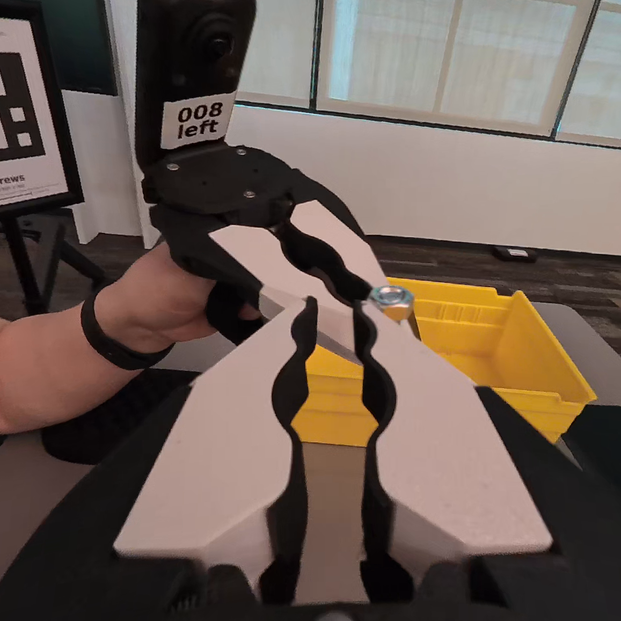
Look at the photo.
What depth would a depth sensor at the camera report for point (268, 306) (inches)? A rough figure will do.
7
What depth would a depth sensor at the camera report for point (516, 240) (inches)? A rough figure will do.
119
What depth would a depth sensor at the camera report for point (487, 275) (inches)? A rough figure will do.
105
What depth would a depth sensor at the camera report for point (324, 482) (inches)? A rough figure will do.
16
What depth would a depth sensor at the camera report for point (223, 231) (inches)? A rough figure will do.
8
